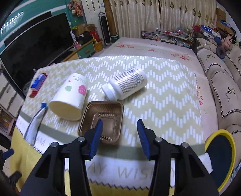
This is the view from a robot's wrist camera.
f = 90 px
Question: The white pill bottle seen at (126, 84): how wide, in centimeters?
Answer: Around 4.4 cm.

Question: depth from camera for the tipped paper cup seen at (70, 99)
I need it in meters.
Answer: Around 0.134 m.

